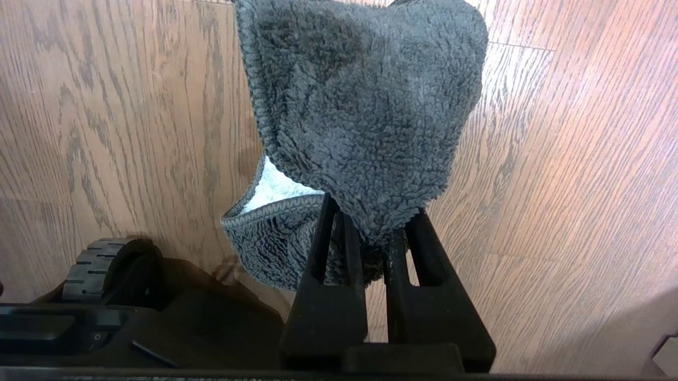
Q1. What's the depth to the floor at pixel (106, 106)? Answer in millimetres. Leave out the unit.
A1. 422

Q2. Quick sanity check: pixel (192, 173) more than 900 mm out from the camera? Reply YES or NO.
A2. NO

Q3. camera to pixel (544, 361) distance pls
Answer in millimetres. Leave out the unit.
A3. 560

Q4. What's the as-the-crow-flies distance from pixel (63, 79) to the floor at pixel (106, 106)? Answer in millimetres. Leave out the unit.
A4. 55

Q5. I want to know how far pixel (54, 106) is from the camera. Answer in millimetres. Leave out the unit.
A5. 423

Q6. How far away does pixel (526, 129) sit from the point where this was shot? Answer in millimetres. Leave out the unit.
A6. 419

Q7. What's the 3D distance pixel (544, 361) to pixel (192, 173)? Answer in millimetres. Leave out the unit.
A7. 626

